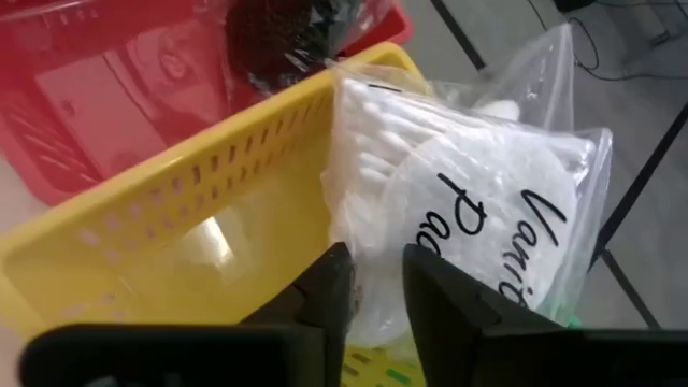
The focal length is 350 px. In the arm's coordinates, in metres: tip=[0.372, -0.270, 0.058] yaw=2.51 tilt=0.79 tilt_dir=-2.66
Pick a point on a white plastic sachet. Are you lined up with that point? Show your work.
White plastic sachet: pixel (449, 181)
Where the gripper would land if it went straight down: (378, 254)
Gap right in the image ≈ 0.012 m
Gap up in the image ≈ 0.019 m
Image right, in the arm's axes = (cos(yaw), sin(yaw)) = (cos(2.51), sin(2.51)) = (-0.807, 0.590)
Image up, in the arm's axes = (-sin(yaw), cos(yaw)) = (-0.590, -0.807)
Move = gap right · image right + gap up · image up = 0.012 · (-0.807, 0.590) + 0.019 · (-0.590, -0.807) = (-0.021, -0.008) m
New position = tip + move = (0.372, -0.270) + (-0.021, -0.008) = (0.351, -0.278) m
Length of the move = √((-0.021)² + (-0.008)²) = 0.022 m
Lined up (within 0.02 m)? 0.022 ≥ 0.02, so no
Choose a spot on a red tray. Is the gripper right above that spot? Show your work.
Red tray: pixel (113, 90)
Where the gripper would land if it went straight down: (378, 254)
Gap right in the image ≈ -0.094 m
Gap up in the image ≈ 0.075 m
Image right, in the arm's axes = (cos(yaw), sin(yaw)) = (cos(2.51), sin(2.51)) = (-0.807, 0.590)
Image up, in the arm's axes = (-sin(yaw), cos(yaw)) = (-0.590, -0.807)
Move = gap right · image right + gap up · image up = -0.094 · (-0.807, 0.590) + 0.075 · (-0.590, -0.807) = (0.032, -0.116) m
New position = tip + move = (0.372, -0.270) + (0.032, -0.116) = (0.404, -0.386) m
Length of the move = √(0.032² + (-0.116)²) = 0.120 m
Lined up (within 0.02 m)? 0.120 ≥ 0.02, so no
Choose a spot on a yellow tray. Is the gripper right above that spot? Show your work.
Yellow tray: pixel (173, 247)
Where the gripper would land if it went straight down: (378, 254)
Gap right in the image ≈ -0.060 m
Gap up in the image ≈ 0.008 m
Image right, in the arm's axes = (cos(yaw), sin(yaw)) = (cos(2.51), sin(2.51)) = (-0.807, 0.590)
Image up, in the arm's axes = (-sin(yaw), cos(yaw)) = (-0.590, -0.807)
Move = gap right · image right + gap up · image up = -0.060 · (-0.807, 0.590) + 0.008 · (-0.590, -0.807) = (0.044, -0.042) m
New position = tip + move = (0.372, -0.270) + (0.044, -0.042) = (0.416, -0.312) m
Length of the move = √(0.044² + (-0.042)²) = 0.061 m
Lined up (within 0.02 m)? 0.061 ≥ 0.02, so no
